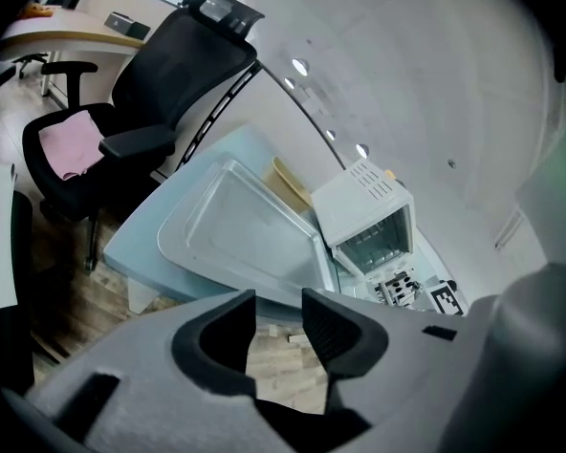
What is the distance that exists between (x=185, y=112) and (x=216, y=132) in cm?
28.0

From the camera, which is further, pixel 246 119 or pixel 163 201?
pixel 246 119

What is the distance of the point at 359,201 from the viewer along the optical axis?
37.6cm

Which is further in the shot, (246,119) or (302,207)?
(246,119)

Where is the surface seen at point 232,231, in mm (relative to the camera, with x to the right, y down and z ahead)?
(-67, 7, 185)

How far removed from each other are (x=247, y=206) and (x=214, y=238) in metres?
0.094

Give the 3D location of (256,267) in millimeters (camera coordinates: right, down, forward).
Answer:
(-35, 55, 189)

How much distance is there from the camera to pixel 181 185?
14.6 cm

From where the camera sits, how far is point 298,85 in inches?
172.81

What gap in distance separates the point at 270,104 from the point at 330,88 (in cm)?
545.0

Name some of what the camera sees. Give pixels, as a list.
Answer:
- wire grid (378, 246)

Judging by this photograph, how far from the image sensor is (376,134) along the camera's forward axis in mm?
3814

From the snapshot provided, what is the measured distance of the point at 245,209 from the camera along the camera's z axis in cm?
22.8

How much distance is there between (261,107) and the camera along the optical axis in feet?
1.944

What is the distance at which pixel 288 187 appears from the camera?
13.21 inches

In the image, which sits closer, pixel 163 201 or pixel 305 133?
pixel 163 201

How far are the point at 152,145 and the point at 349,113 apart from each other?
602.7 cm

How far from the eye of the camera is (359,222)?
13.68 inches
